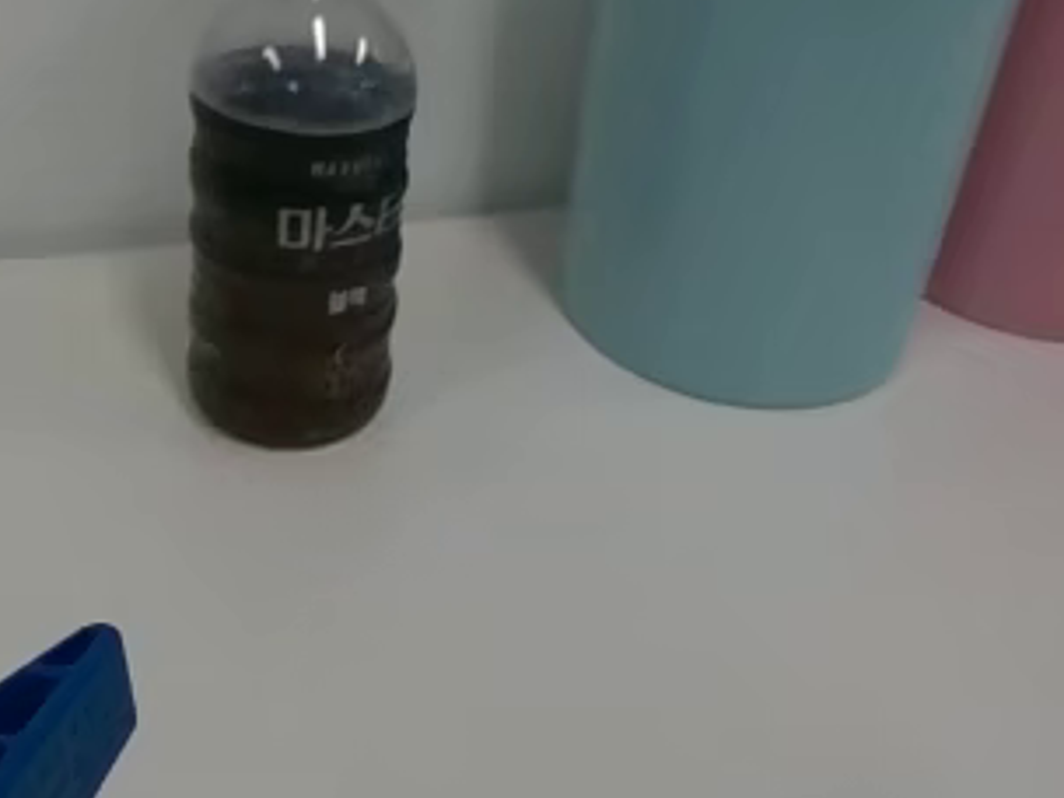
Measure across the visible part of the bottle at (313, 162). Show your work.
Physical size ≈ 6.5 cm
Edge pixels: (189, 161), (406, 164)
Size in the image = √((406 - 189)² + (164 - 161)²) = 217 px
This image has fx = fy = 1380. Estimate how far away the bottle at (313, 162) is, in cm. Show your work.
Depth = focal length × physical size / size in the image = 1380 × 6.5 / 217 = 41.3 cm
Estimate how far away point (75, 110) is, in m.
0.528
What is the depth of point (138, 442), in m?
0.453
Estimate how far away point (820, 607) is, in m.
0.426
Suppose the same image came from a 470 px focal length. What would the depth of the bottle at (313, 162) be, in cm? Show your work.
Depth = focal length × physical size / size in the image = 470 × 6.5 / 217 = 14.1 cm
